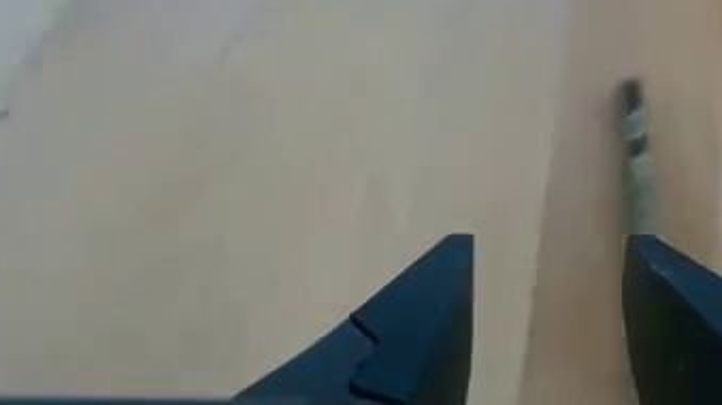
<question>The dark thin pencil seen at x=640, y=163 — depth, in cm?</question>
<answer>It's about 17 cm away.</answer>
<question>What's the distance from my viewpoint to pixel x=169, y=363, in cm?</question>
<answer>It's roughly 16 cm from the lens.</answer>
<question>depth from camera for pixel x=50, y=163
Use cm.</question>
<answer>Roughly 18 cm from the viewpoint.</answer>
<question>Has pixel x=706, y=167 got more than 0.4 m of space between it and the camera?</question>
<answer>no</answer>
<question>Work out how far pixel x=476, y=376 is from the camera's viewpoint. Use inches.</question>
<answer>Estimated at 6 in.</answer>
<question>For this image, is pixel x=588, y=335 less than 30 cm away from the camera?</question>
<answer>yes</answer>
